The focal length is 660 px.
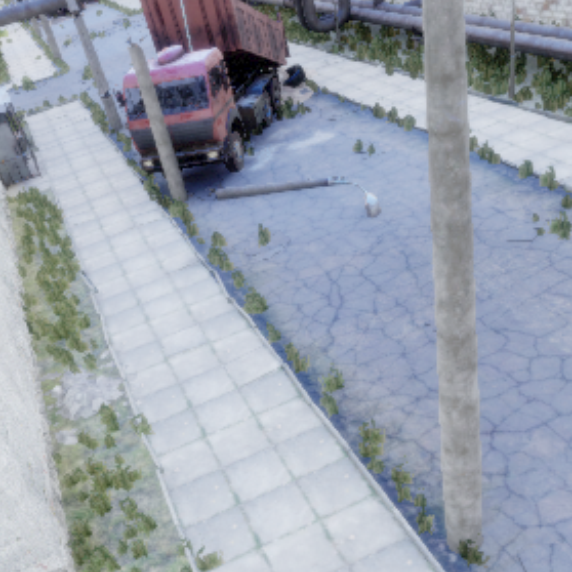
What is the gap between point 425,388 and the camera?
1190 centimetres

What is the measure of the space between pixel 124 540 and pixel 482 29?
2458 centimetres

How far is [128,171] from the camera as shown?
2664 centimetres

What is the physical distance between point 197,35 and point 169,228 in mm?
7419

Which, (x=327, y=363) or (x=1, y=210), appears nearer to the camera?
(x=327, y=363)

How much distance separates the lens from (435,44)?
5685 millimetres

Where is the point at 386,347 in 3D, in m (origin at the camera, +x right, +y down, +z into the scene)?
(2.02, 1.31, 13.25)

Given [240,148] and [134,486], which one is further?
[240,148]

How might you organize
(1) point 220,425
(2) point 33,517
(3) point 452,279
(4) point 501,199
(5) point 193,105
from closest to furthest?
1. (3) point 452,279
2. (2) point 33,517
3. (1) point 220,425
4. (4) point 501,199
5. (5) point 193,105

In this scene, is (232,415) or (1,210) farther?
(1,210)

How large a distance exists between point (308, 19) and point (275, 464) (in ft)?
96.2

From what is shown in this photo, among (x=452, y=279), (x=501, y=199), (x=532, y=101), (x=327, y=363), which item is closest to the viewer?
(x=452, y=279)

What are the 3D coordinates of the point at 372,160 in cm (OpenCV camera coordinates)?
(273, -373, 2216)

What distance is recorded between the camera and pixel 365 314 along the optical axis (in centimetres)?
1445

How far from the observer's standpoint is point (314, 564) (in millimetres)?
8921

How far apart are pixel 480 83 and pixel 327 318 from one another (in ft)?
47.6

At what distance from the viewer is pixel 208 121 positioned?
70.7 feet

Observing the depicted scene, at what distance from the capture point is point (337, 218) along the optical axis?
19.0 metres

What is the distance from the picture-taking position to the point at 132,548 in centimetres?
950

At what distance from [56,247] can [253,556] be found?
49.1ft

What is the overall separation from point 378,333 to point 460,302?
7080mm

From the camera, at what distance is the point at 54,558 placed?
903cm

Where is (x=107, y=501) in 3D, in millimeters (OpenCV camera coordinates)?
(-3039, 3667, 10622)
